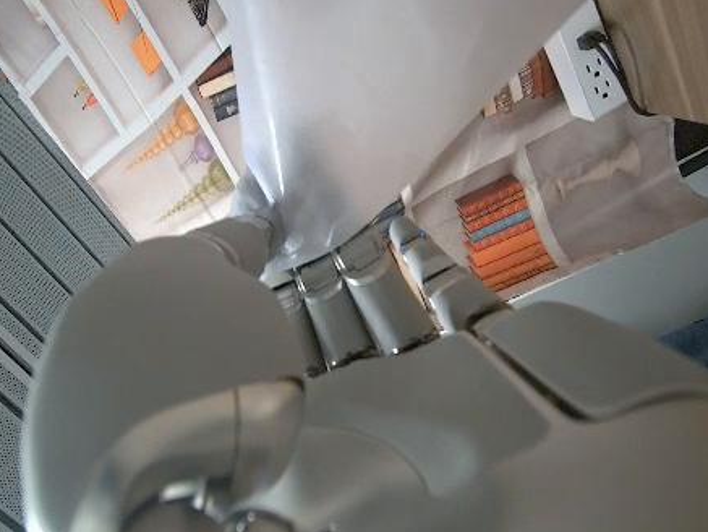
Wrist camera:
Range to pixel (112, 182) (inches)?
~27.4 in
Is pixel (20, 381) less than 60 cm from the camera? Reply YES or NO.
NO
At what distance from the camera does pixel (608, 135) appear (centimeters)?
~63.3 cm
